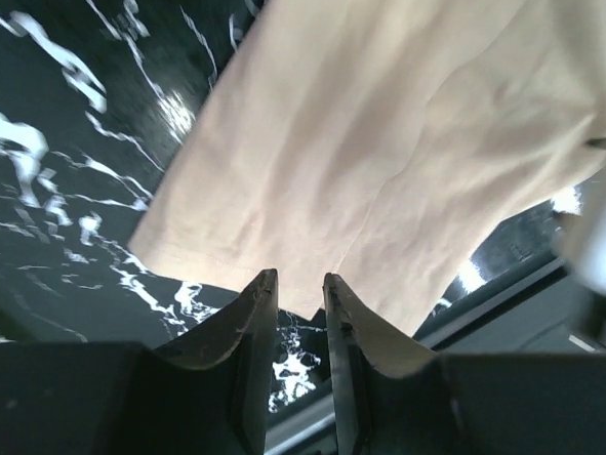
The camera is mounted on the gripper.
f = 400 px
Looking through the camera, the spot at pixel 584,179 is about 11.9 inches away.
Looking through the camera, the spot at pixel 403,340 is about 3.3 inches away.
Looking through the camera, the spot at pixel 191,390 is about 1.8 inches away.
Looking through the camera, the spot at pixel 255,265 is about 11.1 inches away.
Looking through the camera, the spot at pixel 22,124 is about 8.5 inches away.
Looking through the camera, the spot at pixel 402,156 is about 10.4 inches away.
